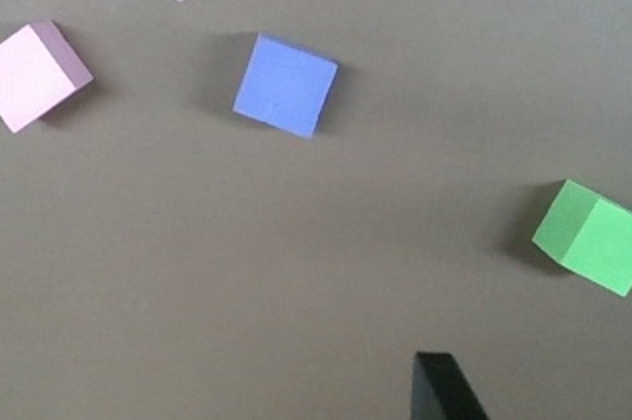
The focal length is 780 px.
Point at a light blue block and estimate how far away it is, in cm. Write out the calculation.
Position in the image: (289, 81)
Edges: (246, 72), (324, 100)
Apparent span = sqrt((324 - 246)^2 + (100 - 72)^2) = 83 px
True span ≈ 6.0 cm
Distance = focal length * true span / apparent span = 780 * 6.0 / 83 = 56.4 cm
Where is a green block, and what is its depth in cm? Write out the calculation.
Position in the image: (591, 235)
Edges: (578, 272), (616, 204)
Apparent span = sqrt((616 - 578)^2 + (272 - 204)^2) = 78 px
True span ≈ 6.0 cm
Distance = focal length * true span / apparent span = 780 * 6.0 / 78 = 60.0 cm
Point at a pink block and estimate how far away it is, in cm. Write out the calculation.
Position in the image: (31, 71)
Edges: (5, 40), (53, 106)
Apparent span = sqrt((53 - 5)^2 + (106 - 40)^2) = 82 px
True span ≈ 6.0 cm
Distance = focal length * true span / apparent span = 780 * 6.0 / 82 = 57.1 cm
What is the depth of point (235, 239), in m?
0.657
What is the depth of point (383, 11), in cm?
62.9
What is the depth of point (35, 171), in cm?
64.9
